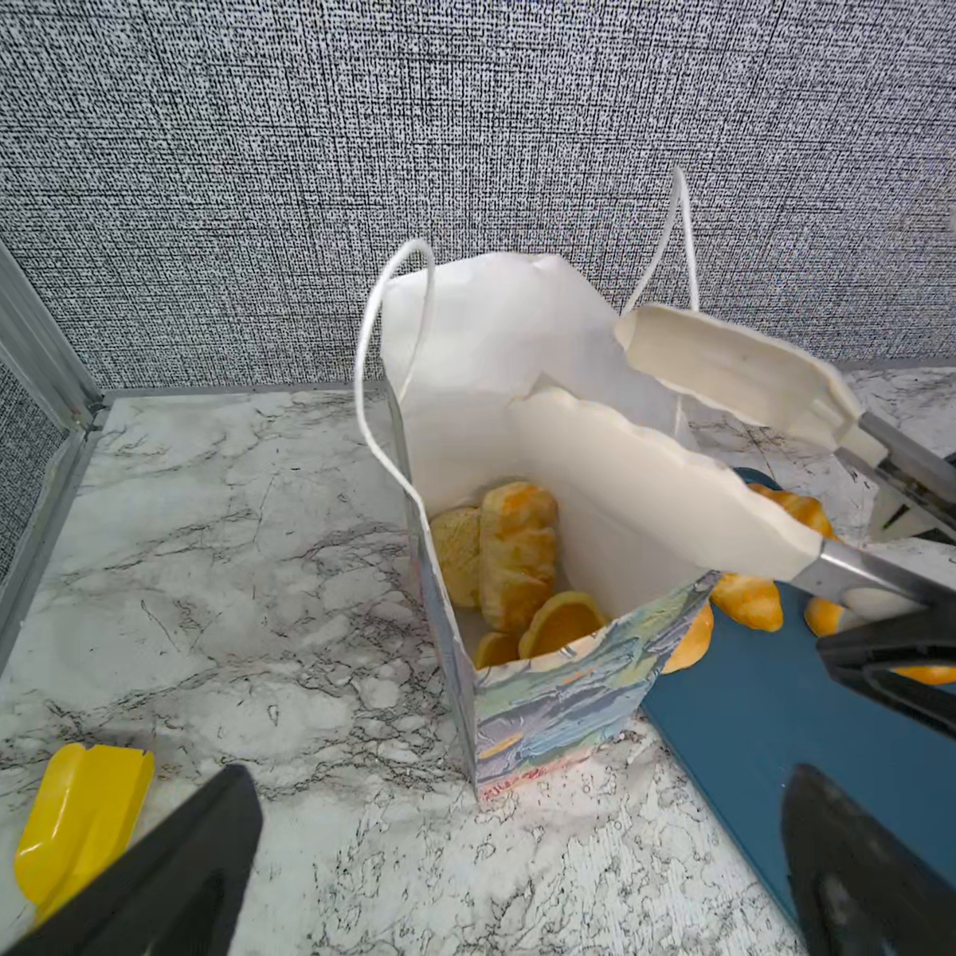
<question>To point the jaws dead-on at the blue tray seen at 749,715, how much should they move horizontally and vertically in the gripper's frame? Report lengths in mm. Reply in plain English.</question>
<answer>The in-plane displacement from the gripper axis to the blue tray seen at 749,715 amounts to 195 mm right and 261 mm down.</answer>
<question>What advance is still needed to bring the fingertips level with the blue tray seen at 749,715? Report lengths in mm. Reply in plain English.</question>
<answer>In the pointing direction, the distance still to close between the jaws and the blue tray seen at 749,715 is 249 mm.</answer>
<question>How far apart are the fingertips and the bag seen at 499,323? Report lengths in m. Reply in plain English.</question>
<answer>The straight-line distance between the gripper tips and the bag seen at 499,323 is 0.298 m.</answer>
